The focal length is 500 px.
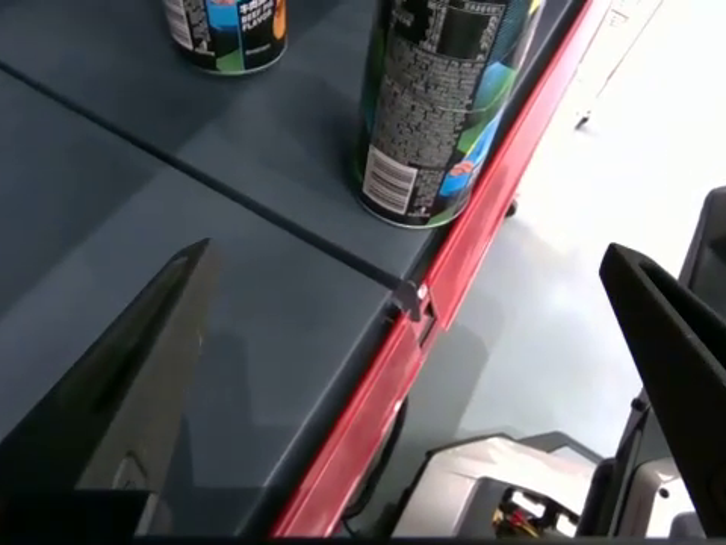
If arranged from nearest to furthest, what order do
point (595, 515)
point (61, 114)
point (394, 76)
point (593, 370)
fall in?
1. point (394, 76)
2. point (61, 114)
3. point (595, 515)
4. point (593, 370)

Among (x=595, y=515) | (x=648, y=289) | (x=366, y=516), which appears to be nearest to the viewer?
(x=648, y=289)

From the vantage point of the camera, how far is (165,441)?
0.300 feet

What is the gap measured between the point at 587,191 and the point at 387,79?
1520 mm

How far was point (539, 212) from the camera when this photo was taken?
58.08 inches

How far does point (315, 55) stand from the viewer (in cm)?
31.2

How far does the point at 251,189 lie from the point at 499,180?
142 mm

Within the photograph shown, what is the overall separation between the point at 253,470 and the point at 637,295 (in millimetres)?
147

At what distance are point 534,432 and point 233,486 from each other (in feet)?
3.60

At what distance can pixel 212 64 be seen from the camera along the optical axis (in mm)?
285

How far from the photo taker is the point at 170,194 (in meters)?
0.25

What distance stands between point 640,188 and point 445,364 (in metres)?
0.93

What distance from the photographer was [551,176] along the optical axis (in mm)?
1555

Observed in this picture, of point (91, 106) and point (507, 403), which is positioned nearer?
point (91, 106)

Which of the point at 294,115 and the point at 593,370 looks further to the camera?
the point at 593,370

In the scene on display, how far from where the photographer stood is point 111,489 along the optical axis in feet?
0.21

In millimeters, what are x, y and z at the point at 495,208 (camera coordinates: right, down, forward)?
(80, -38, 300)

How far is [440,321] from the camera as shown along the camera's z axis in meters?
0.27

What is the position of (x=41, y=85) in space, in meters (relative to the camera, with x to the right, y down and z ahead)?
(-0.175, -0.102, 0.276)

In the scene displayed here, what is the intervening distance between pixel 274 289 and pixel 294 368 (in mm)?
39

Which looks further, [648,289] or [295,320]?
[295,320]

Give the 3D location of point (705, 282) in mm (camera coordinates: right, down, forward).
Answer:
(322, 9, 460)

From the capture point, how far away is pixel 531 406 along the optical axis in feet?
3.86
